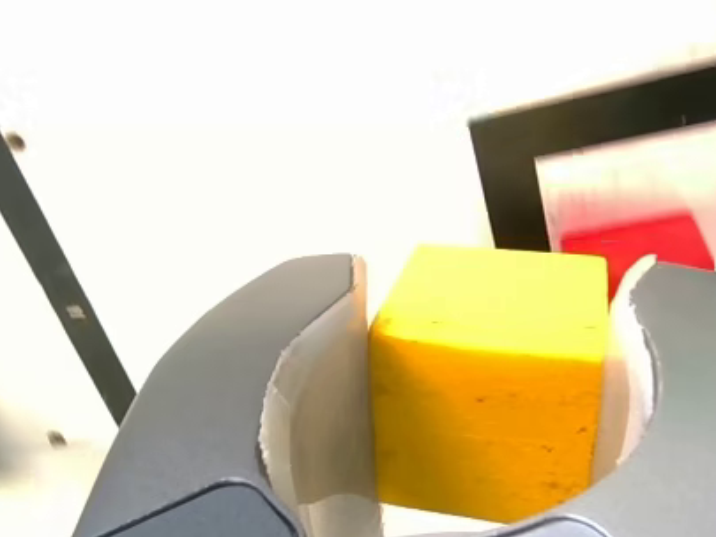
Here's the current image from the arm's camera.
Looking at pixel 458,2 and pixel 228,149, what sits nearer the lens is pixel 458,2.
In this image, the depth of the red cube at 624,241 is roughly 224 millimeters.
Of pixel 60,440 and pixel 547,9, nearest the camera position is pixel 547,9.
